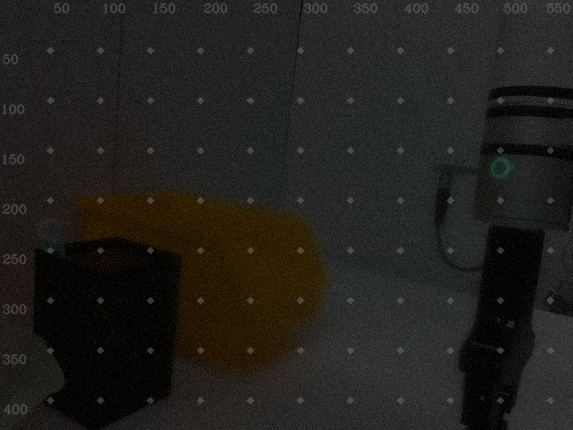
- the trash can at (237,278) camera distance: 17.5 inches.
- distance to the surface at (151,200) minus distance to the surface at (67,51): 4.3 inches.
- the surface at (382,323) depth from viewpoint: 25.0 inches.
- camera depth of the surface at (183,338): 19.3 inches.
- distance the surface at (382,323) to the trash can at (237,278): 10.1 inches.
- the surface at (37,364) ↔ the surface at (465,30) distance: 28.9 inches.
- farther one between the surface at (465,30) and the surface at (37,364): The surface at (465,30).
